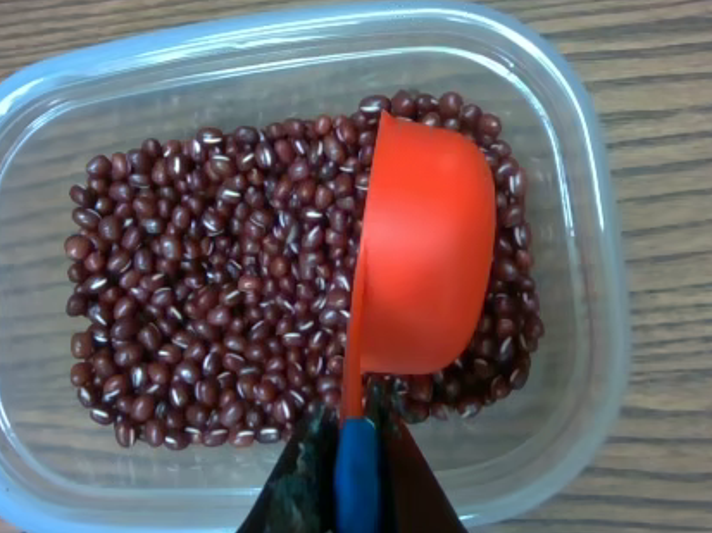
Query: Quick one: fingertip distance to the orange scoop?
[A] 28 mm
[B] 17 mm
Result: [A] 28 mm
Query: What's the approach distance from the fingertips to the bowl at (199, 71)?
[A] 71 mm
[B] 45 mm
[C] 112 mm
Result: [A] 71 mm
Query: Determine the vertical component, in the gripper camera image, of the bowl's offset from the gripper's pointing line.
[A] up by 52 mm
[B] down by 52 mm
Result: [A] up by 52 mm
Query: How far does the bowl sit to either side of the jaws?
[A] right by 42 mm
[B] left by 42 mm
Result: [B] left by 42 mm
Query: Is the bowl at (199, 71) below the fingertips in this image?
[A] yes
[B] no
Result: [B] no
